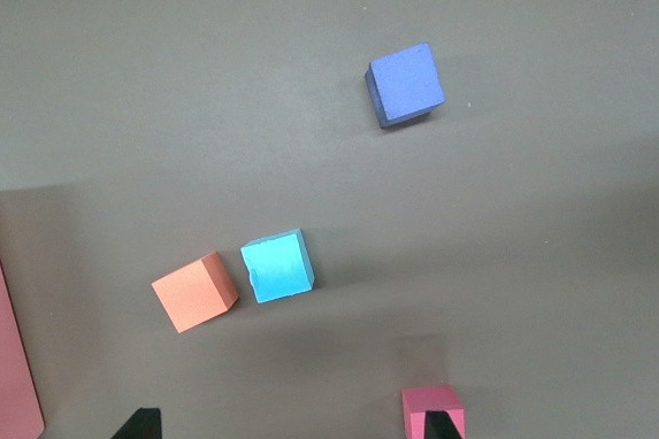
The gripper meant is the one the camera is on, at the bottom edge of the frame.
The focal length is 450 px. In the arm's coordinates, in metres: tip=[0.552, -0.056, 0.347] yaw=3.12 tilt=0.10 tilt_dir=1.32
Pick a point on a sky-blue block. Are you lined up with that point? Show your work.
Sky-blue block: at (277, 259)
Spot straight below the gripper: (321, 249)
Error right in the picture ≈ -0.042 m
Error up in the picture ≈ 0.002 m
Picture right, in the arm's axes = (cos(yaw), sin(yaw)) = (cos(3.12), sin(3.12)) = (-1.000, 0.022)
Picture up, in the arm's axes = (-sin(yaw), cos(yaw)) = (-0.022, -1.000)
Move = error right × picture right + error up × picture up = -0.042 × (-1.000, 0.022) + 0.002 × (-0.022, -1.000) = (0.042, -0.003) m
Goal = tip + move = (0.552, -0.056) + (0.042, -0.003) = (0.594, -0.059) m
Length of the move = √(0.042² + (-0.003)²) = 0.042 m
Lined up (within 0.02 m)? 0.042 ≥ 0.02, so no
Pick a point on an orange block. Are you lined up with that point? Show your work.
Orange block: at (198, 292)
Spot straight below the gripper: (321, 249)
Error right in the picture ≈ -0.125 m
Error up in the picture ≈ -0.032 m
Picture right, in the arm's axes = (cos(yaw), sin(yaw)) = (cos(3.12), sin(3.12)) = (-1.000, 0.022)
Picture up, in the arm's axes = (-sin(yaw), cos(yaw)) = (-0.022, -1.000)
Move = error right × picture right + error up × picture up = -0.125 × (-1.000, 0.022) + (-0.032) × (-0.022, -1.000) = (0.126, 0.029) m
Goal = tip + move = (0.552, -0.056) + (0.126, 0.029) = (0.678, -0.027) m
Length of the move = √(0.126² + 0.029²) = 0.129 m
Lined up (within 0.02 m)? 0.129 ≥ 0.02, so no
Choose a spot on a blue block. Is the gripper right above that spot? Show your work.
Blue block: at (403, 81)
Spot straight below the gripper: (321, 249)
Error right in the picture ≈ 0.082 m
Error up in the picture ≈ 0.172 m
Picture right, in the arm's axes = (cos(yaw), sin(yaw)) = (cos(3.12), sin(3.12)) = (-1.000, 0.022)
Picture up, in the arm's axes = (-sin(yaw), cos(yaw)) = (-0.022, -1.000)
Move = error right × picture right + error up × picture up = 0.082 × (-1.000, 0.022) + 0.172 × (-0.022, -1.000) = (-0.086, -0.170) m
Goal = tip + move = (0.552, -0.056) + (-0.086, -0.170) = (0.466, -0.226) m
Length of the move = √((-0.086)² + (-0.170)²) = 0.191 m
Lined up (within 0.02 m)? 0.191 ≥ 0.02, so no
